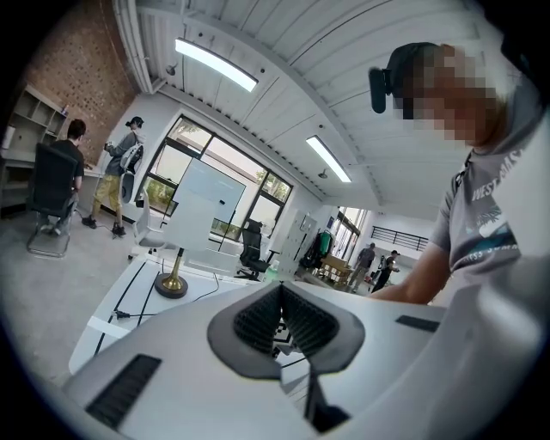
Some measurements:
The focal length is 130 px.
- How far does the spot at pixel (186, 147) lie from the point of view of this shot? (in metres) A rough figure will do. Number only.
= 2.37
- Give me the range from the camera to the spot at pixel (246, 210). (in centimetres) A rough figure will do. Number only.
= 342
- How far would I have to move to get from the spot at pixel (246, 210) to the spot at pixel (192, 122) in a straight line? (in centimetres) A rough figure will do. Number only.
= 256
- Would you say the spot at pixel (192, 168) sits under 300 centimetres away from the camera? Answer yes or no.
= yes
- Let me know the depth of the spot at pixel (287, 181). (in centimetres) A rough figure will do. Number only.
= 391
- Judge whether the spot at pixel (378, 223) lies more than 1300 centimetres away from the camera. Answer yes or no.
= no
